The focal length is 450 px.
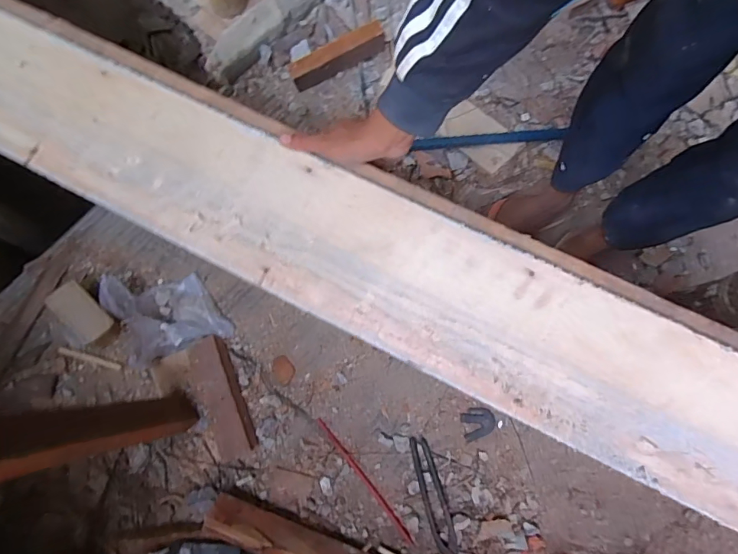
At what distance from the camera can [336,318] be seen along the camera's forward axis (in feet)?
1.468

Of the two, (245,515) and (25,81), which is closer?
(25,81)

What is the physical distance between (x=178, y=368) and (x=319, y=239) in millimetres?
508

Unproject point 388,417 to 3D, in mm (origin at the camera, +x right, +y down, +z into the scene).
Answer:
(36, 256, 812)

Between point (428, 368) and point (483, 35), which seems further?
point (428, 368)

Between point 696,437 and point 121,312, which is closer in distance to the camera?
point 696,437

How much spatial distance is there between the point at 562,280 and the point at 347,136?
26.1cm

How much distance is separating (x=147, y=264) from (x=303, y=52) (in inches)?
20.92

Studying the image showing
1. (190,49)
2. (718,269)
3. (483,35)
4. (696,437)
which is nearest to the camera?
(483,35)

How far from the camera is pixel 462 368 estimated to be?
0.433 metres

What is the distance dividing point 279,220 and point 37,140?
279 millimetres

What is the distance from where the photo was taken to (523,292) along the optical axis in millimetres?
443

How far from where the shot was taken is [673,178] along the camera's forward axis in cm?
55.5

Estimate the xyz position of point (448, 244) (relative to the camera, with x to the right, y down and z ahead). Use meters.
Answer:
(0.082, -0.033, 0.457)

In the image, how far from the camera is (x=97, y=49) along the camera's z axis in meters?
0.507

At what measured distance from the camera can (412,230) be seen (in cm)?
46.1

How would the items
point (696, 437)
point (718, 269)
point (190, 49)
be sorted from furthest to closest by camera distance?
point (190, 49), point (718, 269), point (696, 437)

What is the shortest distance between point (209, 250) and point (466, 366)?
0.282m

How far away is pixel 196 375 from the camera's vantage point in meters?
0.789

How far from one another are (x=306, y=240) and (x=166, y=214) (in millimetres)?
149

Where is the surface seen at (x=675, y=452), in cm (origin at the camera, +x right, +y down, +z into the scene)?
(27.8, 15.9, 40.6)

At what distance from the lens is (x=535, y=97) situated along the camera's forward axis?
0.949m

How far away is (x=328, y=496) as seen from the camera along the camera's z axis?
2.580 ft
